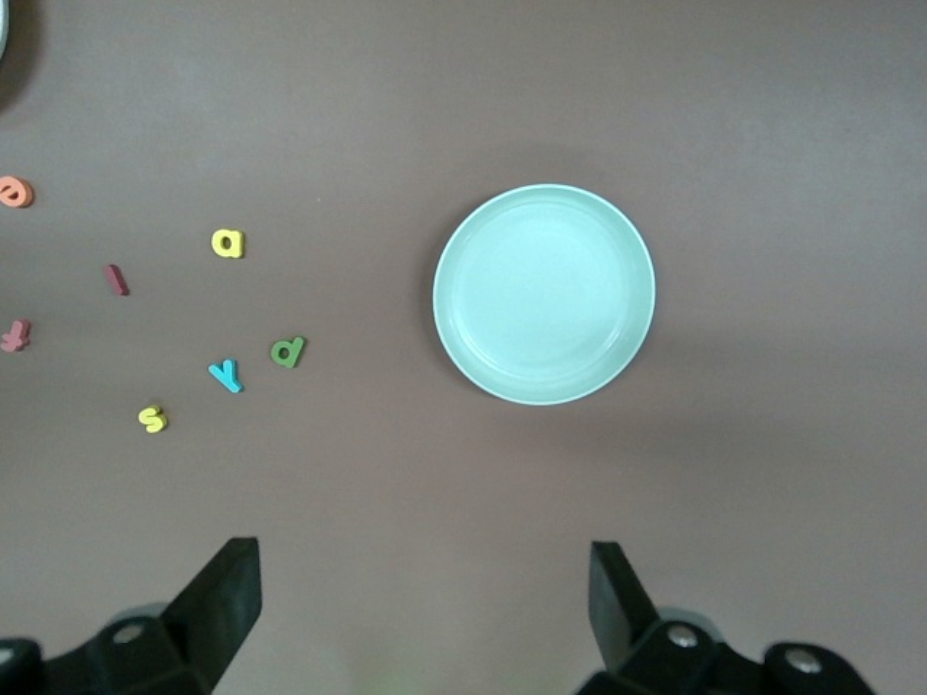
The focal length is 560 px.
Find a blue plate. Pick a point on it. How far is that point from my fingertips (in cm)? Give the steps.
Where the fingertips would meet: at (430, 553), depth ≈ 16.4 cm
Blue plate: at (545, 288), depth ≈ 51.8 cm
Ahead = object depth - fingertip depth = 51.8 - 16.4 = 35.4 cm
Right of the fingertips ≈ 8.3 cm
Down from the fingertips ≈ -11.6 cm
Straight-line distance = √(ahead² + right² + down²) = √(35.4² + 8.3² + (-11.6)²) = 38.2 cm
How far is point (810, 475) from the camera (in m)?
0.576
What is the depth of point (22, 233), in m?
0.504
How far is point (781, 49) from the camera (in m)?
0.474
